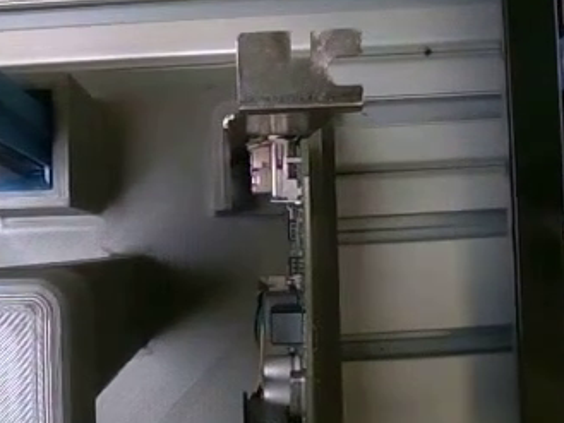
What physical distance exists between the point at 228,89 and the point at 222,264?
0.06 metres

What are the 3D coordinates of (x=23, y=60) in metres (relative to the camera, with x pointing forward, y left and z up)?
(0.227, 0.089, 0.052)

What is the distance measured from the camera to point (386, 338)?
23.2 cm

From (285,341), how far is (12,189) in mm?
93

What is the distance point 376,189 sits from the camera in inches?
9.22

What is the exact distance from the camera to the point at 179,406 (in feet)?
0.72

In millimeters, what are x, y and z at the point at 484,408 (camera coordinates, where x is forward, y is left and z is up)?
(232, -68, -67)

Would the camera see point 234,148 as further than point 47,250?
No

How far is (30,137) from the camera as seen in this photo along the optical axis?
171mm

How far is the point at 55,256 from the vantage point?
0.22 metres

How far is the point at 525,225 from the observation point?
21.7cm

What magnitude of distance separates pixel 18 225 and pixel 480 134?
159mm

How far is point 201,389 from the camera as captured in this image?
8.66 inches

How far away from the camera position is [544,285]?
0.22 m

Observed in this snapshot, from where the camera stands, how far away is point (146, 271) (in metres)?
0.22

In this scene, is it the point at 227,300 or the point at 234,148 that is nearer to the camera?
the point at 234,148

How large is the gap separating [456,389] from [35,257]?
5.85 inches

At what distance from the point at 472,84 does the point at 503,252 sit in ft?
0.19

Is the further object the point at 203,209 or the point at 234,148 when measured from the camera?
the point at 203,209

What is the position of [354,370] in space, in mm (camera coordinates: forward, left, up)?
(231, -24, -54)

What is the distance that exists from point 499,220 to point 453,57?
0.06 metres
